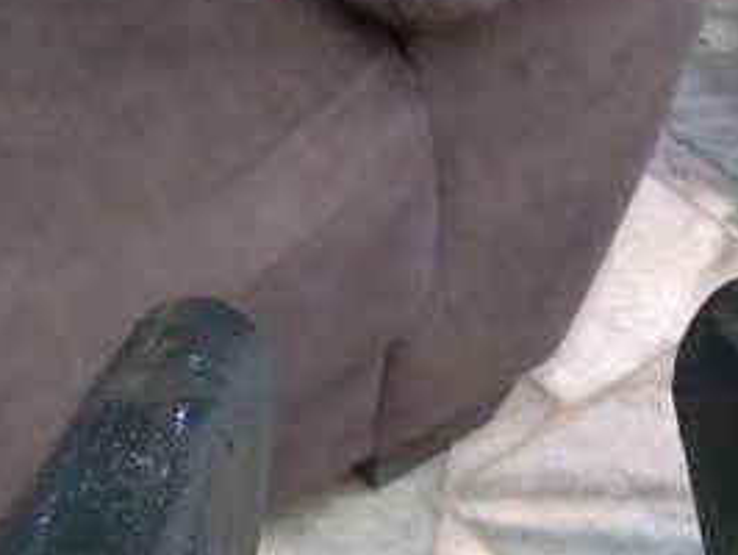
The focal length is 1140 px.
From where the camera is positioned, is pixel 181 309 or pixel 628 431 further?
pixel 628 431

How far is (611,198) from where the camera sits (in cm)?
72.9

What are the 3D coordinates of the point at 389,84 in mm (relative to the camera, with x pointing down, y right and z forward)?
(-90, 10, 528)

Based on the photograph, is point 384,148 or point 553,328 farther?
point 553,328

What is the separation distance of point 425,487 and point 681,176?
1.565 feet

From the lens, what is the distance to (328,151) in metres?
0.507

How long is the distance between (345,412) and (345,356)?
107 mm

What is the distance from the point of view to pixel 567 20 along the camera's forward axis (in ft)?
1.886

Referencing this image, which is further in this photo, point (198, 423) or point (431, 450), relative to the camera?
point (431, 450)

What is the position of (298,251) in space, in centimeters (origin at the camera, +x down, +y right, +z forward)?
(-1.2, -3.2, 51.0)

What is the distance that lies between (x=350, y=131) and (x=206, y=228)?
0.084 meters

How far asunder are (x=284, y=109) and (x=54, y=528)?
44.0 cm

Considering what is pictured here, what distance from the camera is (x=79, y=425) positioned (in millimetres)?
79

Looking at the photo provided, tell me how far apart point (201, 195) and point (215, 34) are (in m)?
0.078

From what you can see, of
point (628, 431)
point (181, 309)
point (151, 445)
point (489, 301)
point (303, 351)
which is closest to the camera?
point (151, 445)

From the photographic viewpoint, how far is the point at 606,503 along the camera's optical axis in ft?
2.843

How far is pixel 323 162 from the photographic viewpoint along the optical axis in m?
0.506

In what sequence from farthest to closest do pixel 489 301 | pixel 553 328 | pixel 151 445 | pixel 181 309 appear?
pixel 553 328, pixel 489 301, pixel 181 309, pixel 151 445

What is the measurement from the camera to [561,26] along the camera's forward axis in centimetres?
57.7

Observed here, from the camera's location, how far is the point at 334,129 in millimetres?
508

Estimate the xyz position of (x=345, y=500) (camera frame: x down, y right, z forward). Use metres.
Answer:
(0.170, -0.018, 0.850)

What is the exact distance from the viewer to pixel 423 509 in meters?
0.852

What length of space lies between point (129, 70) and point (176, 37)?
0.029 m
